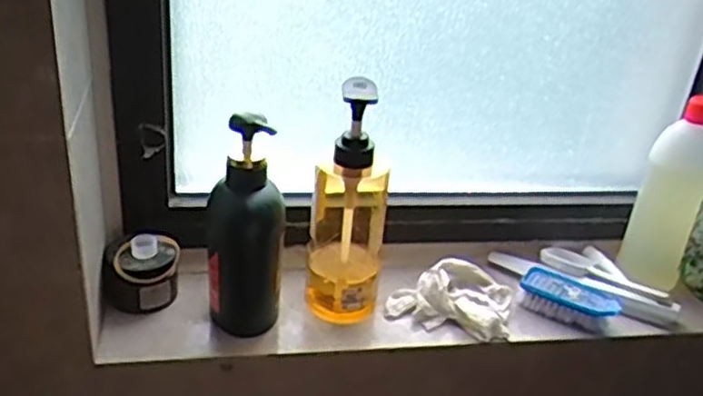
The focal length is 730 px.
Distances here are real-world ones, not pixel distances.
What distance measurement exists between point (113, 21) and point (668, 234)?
0.65m

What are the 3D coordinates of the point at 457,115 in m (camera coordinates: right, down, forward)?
(0.106, -0.082, 0.728)

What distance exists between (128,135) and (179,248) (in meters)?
0.11

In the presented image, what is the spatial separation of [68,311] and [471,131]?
41.7 centimetres

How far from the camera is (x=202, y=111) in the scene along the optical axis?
0.69m

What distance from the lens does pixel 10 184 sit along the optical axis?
1.696 feet

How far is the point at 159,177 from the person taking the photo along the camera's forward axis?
27.11 inches

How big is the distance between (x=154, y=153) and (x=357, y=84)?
0.20 m

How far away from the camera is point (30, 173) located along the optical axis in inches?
20.27

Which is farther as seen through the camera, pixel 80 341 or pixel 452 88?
pixel 452 88

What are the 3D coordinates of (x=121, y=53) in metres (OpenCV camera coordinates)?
(-0.197, -0.124, 0.623)

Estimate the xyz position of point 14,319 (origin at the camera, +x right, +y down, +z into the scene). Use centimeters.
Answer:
(-26.6, 9.5, 57.4)

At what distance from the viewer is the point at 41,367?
1.973 ft

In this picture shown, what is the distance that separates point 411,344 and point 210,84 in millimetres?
303

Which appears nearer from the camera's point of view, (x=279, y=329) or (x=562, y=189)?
(x=279, y=329)

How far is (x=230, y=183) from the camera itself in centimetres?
61.2

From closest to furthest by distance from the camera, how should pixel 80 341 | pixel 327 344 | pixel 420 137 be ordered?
1. pixel 80 341
2. pixel 327 344
3. pixel 420 137

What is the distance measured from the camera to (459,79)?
0.71m

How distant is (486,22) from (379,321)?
0.30m

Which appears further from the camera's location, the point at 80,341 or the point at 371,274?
the point at 371,274

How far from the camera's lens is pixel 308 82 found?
69.1 centimetres

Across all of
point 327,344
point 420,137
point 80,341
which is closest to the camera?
point 80,341

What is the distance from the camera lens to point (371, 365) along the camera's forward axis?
66.7cm
